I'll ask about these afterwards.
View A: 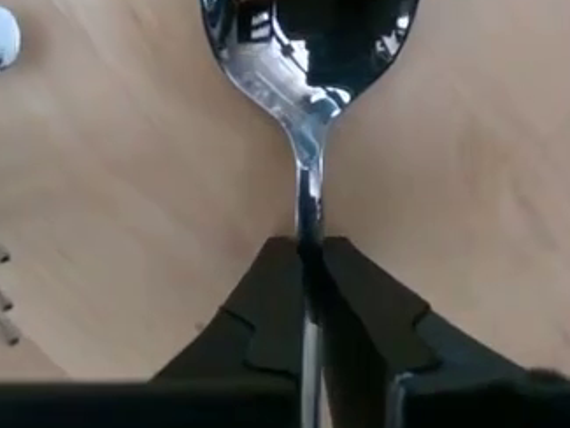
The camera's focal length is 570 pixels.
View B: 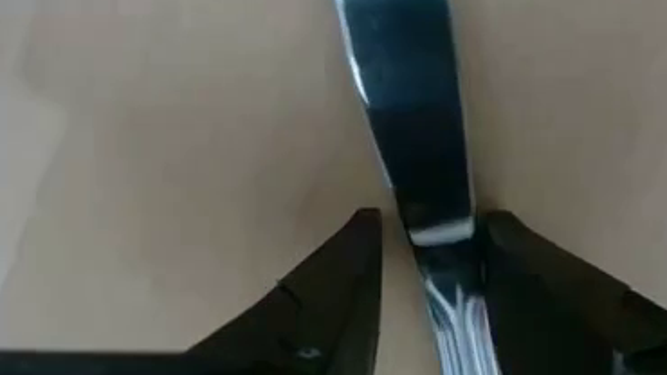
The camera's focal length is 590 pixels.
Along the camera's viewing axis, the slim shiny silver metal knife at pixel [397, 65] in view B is 87 millimeters out.
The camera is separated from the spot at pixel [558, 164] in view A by 112 millimeters.
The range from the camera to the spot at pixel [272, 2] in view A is 89 millimeters.
